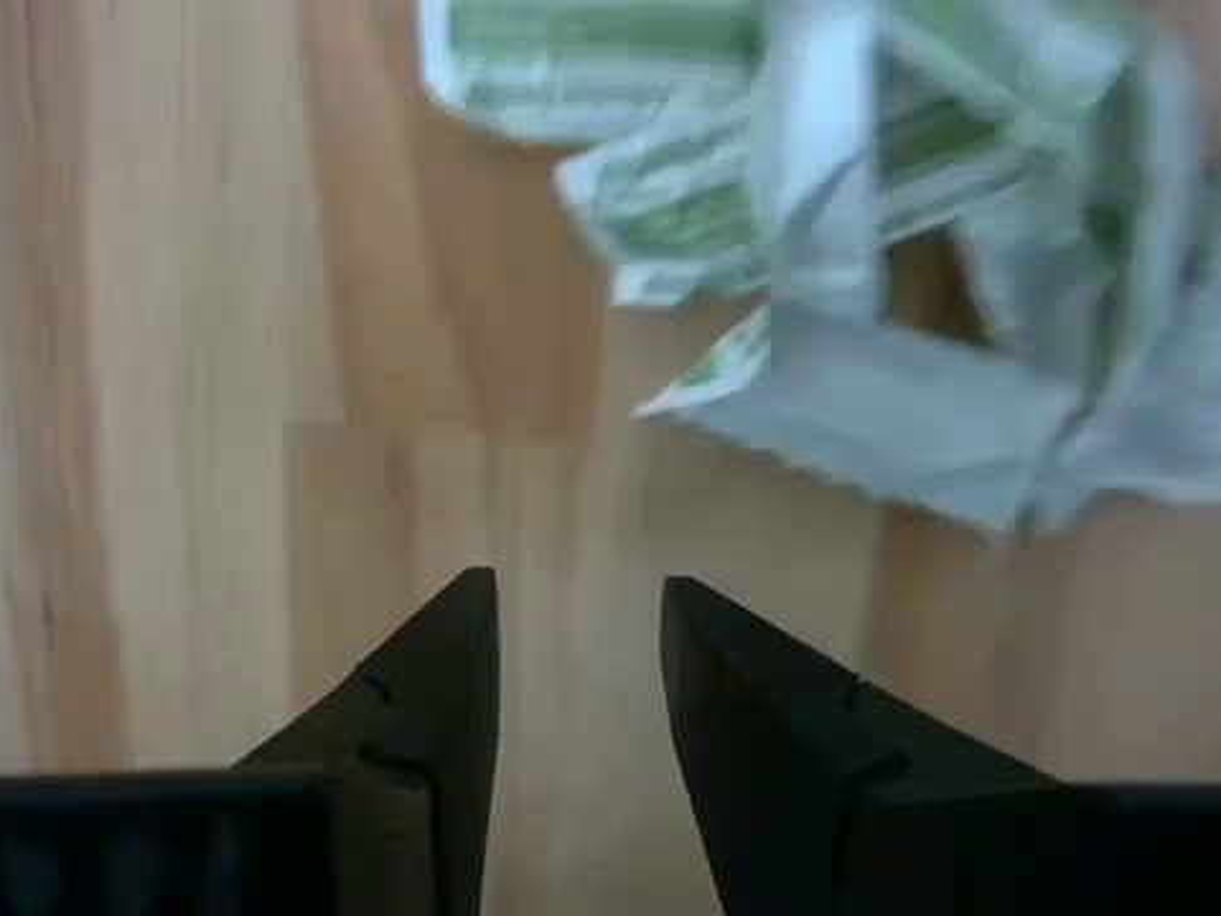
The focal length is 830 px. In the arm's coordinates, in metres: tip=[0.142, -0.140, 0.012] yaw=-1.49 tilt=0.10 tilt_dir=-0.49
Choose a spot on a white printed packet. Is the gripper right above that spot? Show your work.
White printed packet: pixel (560, 72)
Going straight down, the gripper lands at: (577, 572)
Error right in the picture: about -0.004 m
Error up in the picture: about 0.067 m
Picture right, in the arm's axes = (cos(yaw), sin(yaw)) = (cos(-1.49), sin(-1.49)) = (0.081, -0.997)
Picture up, in the arm's axes = (-sin(yaw), cos(yaw)) = (0.997, 0.081)
Move = error right * picture right + error up * picture up = -0.004 * (0.081, -0.997) + 0.067 * (0.997, 0.081) = (0.066, 0.009) m
Goal = tip + move = (0.142, -0.140) + (0.066, 0.009) = (0.208, -0.131) m
Distance to move = sqrt(0.066^2 + 0.009^2) = 0.067 m
Lined up (within 0.02 m)? 0.067 >= 0.02, so no
